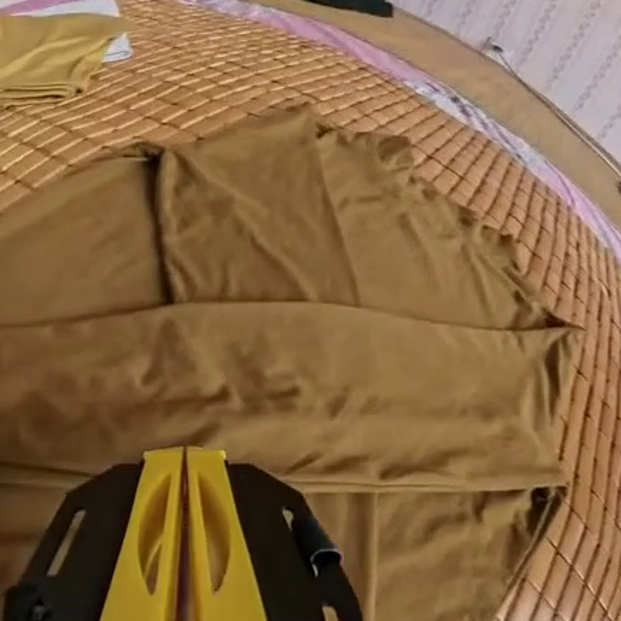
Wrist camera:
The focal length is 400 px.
Q: Give me the depth of the spot at pixel [452, 456]. [inches] Roughly is fine. Answer in a sentence.
A: From the viewpoint of this photo, the spot at pixel [452, 456] is 11 inches away.
Q: Is the spot at pixel [66, 472] nearer than 2.8 inches to the camera or not? Write 1 for yes and 0 for no.
A: 0
Q: How far is the spot at pixel [223, 252] located from the spot at pixel [476, 459] (inches)? Roughly is fine. Answer in a sentence.
A: A straight line from the spot at pixel [223, 252] to the spot at pixel [476, 459] would be 10 inches long.
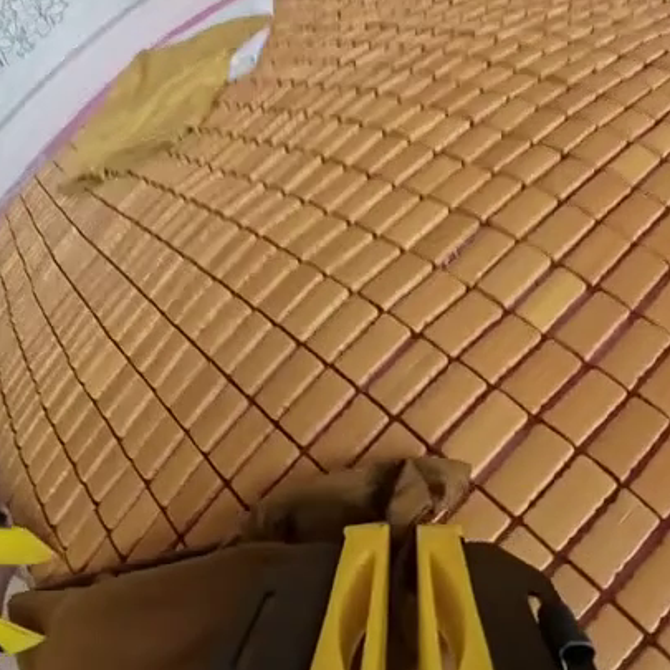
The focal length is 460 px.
Q: Give me the depth of the spot at pixel [654, 444]. [inches] Roughly is fine. Answer in a sentence.
A: From the viewpoint of this photo, the spot at pixel [654, 444] is 7 inches away.
Q: Is the spot at pixel [450, 154] nearer than 5 inches to the camera or not? Write 1 for yes and 0 for no.
A: 0
Q: How far is the spot at pixel [55, 500] located from the spot at pixel [144, 525] (inches)? Roughly is fine. Answer in a sentence.
A: A straight line from the spot at pixel [55, 500] to the spot at pixel [144, 525] would be 4 inches long.
